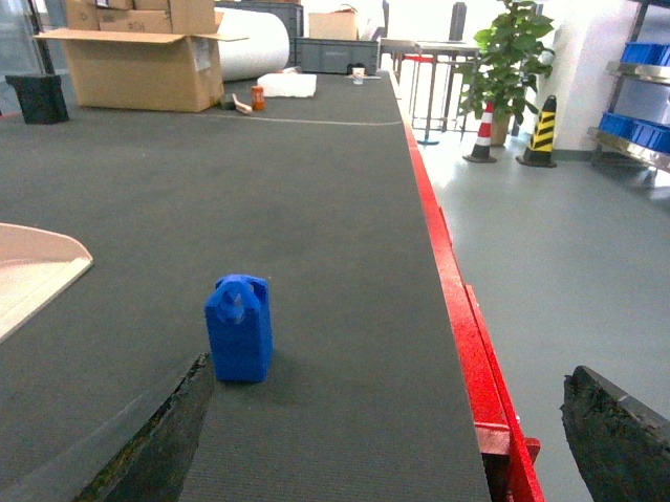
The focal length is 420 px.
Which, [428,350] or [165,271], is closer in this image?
[428,350]

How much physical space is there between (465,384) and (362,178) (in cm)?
61.0

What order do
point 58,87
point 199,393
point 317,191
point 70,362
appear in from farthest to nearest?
point 58,87
point 317,191
point 70,362
point 199,393

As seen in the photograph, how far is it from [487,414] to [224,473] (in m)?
0.217

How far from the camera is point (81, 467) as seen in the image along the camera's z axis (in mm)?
63

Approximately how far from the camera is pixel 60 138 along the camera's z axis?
114.1 cm

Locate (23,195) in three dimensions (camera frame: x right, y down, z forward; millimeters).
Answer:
(-571, -102, 778)

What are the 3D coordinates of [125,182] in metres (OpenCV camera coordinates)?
(-0.423, -0.137, 0.853)

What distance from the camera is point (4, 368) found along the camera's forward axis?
0.390m

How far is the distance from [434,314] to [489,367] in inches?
3.52

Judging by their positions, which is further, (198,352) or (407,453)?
(198,352)

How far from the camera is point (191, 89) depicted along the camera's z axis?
1.479 meters

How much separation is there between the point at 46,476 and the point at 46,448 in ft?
1.089

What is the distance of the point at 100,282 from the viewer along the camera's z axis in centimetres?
52.4

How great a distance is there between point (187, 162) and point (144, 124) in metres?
0.473

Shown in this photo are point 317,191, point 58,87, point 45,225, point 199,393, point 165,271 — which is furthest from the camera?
point 58,87

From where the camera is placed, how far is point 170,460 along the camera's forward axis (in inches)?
3.12

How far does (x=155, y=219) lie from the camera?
0.700 m

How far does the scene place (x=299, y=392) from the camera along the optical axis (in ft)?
1.208

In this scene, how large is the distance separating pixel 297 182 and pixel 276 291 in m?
0.421

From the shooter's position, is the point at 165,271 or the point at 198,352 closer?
the point at 198,352

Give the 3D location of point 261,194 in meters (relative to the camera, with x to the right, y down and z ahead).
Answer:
(-0.142, -0.109, 0.817)

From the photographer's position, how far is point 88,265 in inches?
21.75
